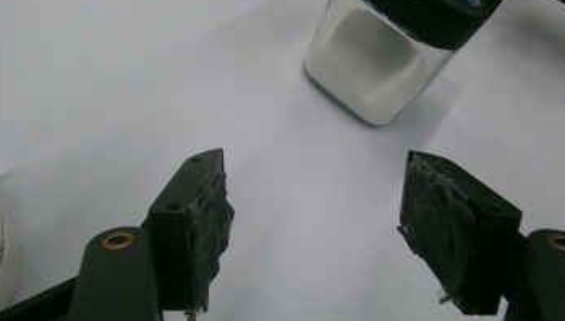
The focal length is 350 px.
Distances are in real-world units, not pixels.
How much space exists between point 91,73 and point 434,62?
179mm

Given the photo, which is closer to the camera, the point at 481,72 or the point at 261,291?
the point at 261,291

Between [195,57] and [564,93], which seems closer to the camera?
[195,57]

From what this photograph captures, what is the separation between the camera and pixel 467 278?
73 millimetres

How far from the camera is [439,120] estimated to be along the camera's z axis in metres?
0.243

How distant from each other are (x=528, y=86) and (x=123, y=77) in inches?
12.27

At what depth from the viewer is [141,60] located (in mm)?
202

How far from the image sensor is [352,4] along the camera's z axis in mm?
177

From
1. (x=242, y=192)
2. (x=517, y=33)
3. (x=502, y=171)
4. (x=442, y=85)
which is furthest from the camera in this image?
(x=517, y=33)

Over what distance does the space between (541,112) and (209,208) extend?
30.4 centimetres

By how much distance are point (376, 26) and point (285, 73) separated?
68mm

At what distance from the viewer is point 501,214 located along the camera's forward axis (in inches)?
2.72

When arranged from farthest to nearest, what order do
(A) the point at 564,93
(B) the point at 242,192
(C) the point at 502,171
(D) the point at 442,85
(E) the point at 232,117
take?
(A) the point at 564,93 → (D) the point at 442,85 → (C) the point at 502,171 → (E) the point at 232,117 → (B) the point at 242,192

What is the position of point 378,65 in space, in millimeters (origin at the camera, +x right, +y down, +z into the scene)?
(52, -51, 192)

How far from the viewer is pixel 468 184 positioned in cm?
8.1

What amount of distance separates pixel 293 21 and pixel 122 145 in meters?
0.154

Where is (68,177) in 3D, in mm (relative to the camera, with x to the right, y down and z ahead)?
(-96, 8, 156)

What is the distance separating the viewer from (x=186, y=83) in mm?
202

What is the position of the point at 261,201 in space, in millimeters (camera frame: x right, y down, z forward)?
(-10, 21, 175)

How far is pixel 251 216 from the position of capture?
16.9cm

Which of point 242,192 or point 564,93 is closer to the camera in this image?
point 242,192

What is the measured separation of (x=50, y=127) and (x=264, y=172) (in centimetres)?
10.5

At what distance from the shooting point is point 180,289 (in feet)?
0.240
